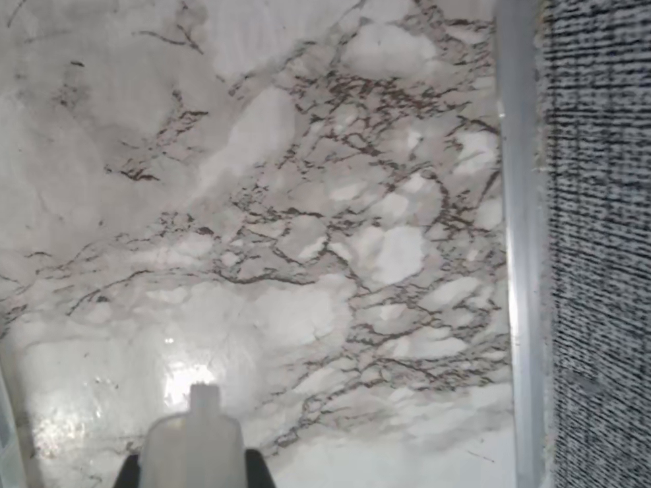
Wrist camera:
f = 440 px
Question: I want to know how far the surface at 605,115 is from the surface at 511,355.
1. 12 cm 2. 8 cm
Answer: 1.

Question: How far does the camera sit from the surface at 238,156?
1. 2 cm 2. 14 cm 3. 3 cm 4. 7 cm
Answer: 2.

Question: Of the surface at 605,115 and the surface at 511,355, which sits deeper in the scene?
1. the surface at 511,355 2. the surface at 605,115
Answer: 2.

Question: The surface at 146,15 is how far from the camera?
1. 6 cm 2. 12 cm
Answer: 2.

